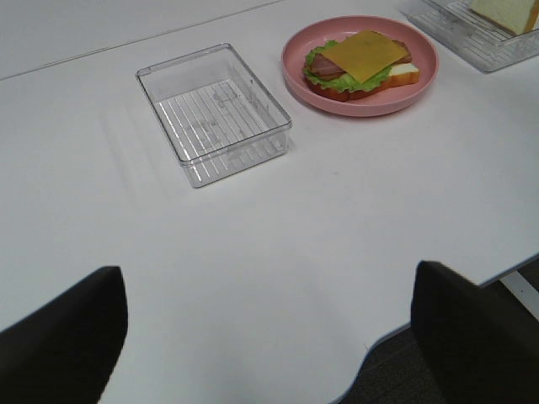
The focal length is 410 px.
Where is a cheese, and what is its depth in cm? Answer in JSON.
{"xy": [365, 52], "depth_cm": 55.8}
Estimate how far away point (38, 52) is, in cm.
66.6
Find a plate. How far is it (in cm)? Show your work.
Position in the image: (388, 101)
Endpoints: (283, 66), (438, 66)
Size in pixels = 438 − 283 = 155 px
Real size ≈ 20.3 cm
Distance from the camera = focal length × real size / size in pixels = 410 × 20.3 / 155 = 53.7 cm
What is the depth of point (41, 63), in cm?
64.6
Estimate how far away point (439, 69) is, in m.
0.588
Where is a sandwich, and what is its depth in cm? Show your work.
Position in the image: (356, 67)
Endpoints: (306, 80), (408, 51)
Size in pixels = √((408 − 306)² + (80 − 51)²) = 106 px
Real size ≈ 14.4 cm
Distance from the camera = focal length × real size / size in pixels = 410 × 14.4 / 106 = 55.7 cm
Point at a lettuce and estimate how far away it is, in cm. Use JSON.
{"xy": [343, 83], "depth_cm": 53.3}
